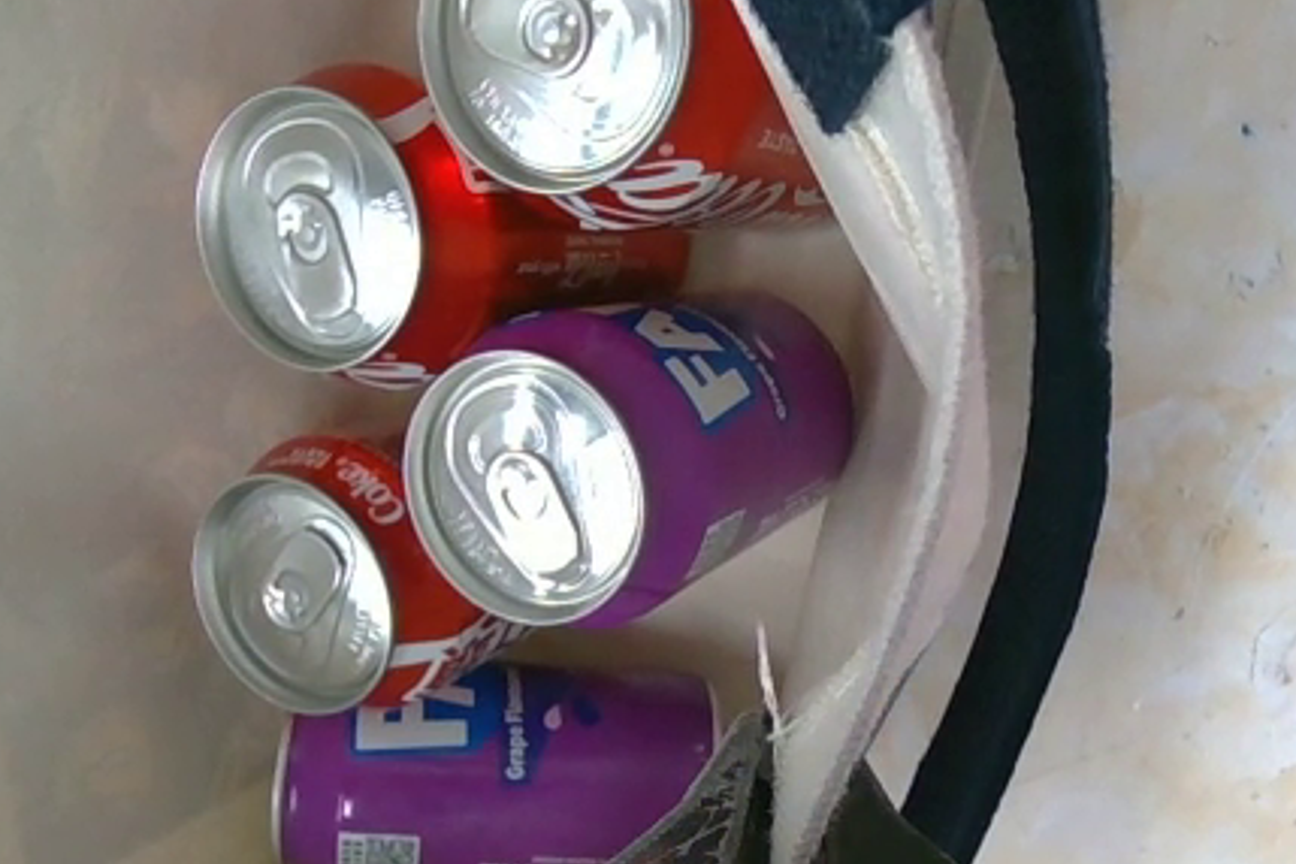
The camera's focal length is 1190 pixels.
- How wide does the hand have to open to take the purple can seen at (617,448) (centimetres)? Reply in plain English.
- The true width of the purple can seen at (617,448) is 6.2 centimetres.
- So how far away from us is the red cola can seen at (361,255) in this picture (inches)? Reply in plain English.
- In this image, the depth of the red cola can seen at (361,255) is roughly 8.9 inches.
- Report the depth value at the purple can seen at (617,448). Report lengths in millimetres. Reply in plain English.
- Along the camera's viewing axis, the purple can seen at (617,448) is 219 millimetres out.
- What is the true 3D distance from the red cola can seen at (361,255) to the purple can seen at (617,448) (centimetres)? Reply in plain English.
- Measured in 3D, the distance from the red cola can seen at (361,255) to the purple can seen at (617,448) is 6.4 centimetres.
